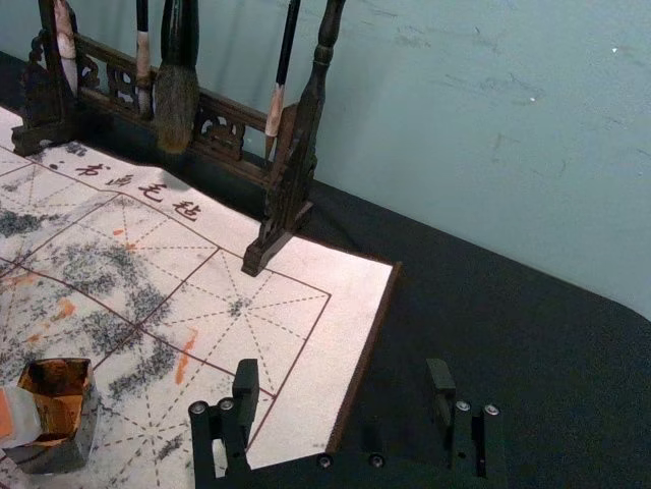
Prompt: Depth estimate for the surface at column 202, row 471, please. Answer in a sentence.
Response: The camera sees the surface at column 202, row 471 at a depth of 116 millimeters.

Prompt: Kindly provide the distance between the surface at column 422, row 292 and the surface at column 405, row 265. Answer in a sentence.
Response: The Euclidean distance from the surface at column 422, row 292 to the surface at column 405, row 265 measures 34 millimeters.

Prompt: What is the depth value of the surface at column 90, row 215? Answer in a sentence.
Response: The z-distance from the camera to the surface at column 90, row 215 is 317 millimeters.

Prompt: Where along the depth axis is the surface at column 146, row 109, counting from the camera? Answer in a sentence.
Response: From the viewpoint of this photo, the surface at column 146, row 109 is 339 millimeters away.

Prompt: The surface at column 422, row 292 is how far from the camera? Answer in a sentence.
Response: The range from the camera to the surface at column 422, row 292 is 344 millimeters.

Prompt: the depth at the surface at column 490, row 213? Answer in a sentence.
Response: From the lens, the surface at column 490, row 213 is about 406 millimeters away.

